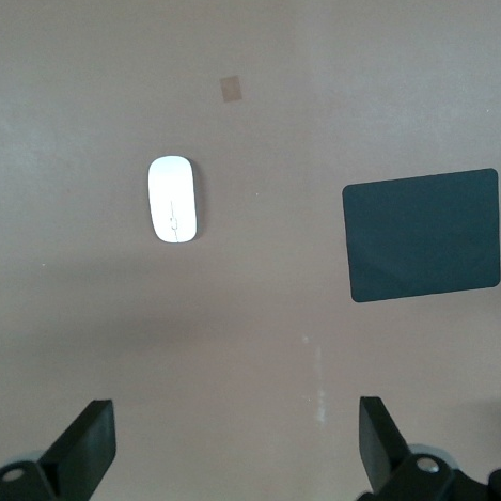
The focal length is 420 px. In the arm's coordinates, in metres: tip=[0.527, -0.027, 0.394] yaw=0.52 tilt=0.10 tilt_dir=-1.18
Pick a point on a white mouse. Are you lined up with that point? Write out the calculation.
White mouse: pixel (170, 172)
Going straight down, the gripper lands at: (261, 239)
Error right in the image ≈ -0.115 m
Error up in the image ≈ 0.093 m
Image right, in the arm's axes = (cos(yaw), sin(yaw)) = (cos(0.52), sin(0.52)) = (0.868, 0.497)
Image up, in the arm's axes = (-sin(yaw), cos(yaw)) = (-0.497, 0.868)
Move = error right × image right + error up × image up = -0.115 × (0.868, 0.497) + 0.093 × (-0.497, 0.868) = (-0.146, 0.024) m
Goal = tip + move = (0.527, -0.027) + (-0.146, 0.024) = (0.381, -0.003) m
Length of the move = √((-0.146)² + 0.024²) = 0.148 m
Lined up (within 0.02 m)? 0.148 ≥ 0.02, so no
